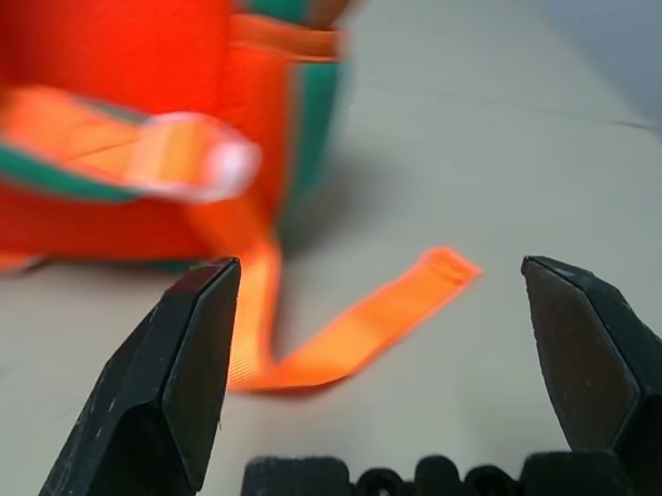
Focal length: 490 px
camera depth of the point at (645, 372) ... 0.076m
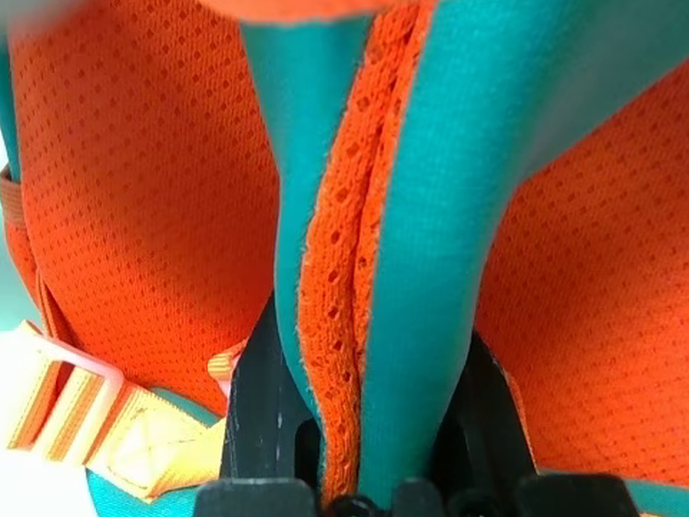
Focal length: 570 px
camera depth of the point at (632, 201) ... 0.100m
